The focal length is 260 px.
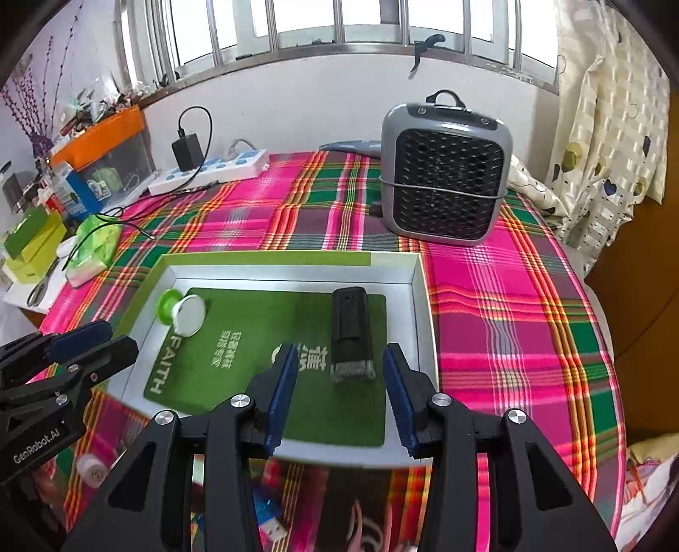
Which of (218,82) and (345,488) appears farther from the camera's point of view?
(218,82)

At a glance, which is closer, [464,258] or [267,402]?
[267,402]

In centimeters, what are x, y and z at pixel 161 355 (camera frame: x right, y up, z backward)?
(-14.9, -5.9, -17.9)

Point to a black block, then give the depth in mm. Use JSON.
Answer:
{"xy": [350, 331], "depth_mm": 163}

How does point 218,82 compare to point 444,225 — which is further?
point 218,82

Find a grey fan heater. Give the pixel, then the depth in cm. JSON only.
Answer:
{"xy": [444, 174], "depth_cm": 18.8}

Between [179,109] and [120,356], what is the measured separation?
0.641 m

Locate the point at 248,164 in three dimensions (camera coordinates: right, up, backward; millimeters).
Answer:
(-142, 193, -369)

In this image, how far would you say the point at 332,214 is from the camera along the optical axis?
0.277 metres

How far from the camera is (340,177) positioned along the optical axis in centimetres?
35.7

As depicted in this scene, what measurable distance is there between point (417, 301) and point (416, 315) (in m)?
0.011

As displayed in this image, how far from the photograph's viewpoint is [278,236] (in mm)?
271

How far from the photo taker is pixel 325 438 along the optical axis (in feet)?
0.452

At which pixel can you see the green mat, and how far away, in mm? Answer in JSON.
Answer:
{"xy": [255, 353], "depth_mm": 179}

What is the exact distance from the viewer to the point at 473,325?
0.594 ft

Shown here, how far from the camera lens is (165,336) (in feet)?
0.626

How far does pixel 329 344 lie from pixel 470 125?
19.9cm

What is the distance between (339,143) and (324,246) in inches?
10.80

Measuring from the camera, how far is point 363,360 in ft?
0.497

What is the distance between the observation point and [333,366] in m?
0.154
